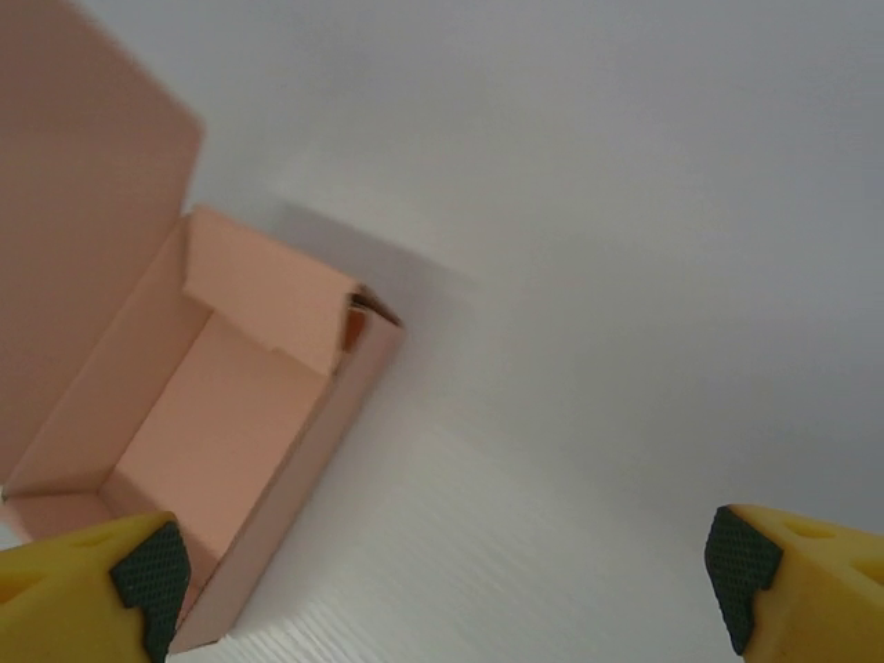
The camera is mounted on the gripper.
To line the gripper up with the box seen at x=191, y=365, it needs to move one hundred twenty-seven millimetres left.
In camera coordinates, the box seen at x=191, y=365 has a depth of two hundred sixty-seven millimetres.
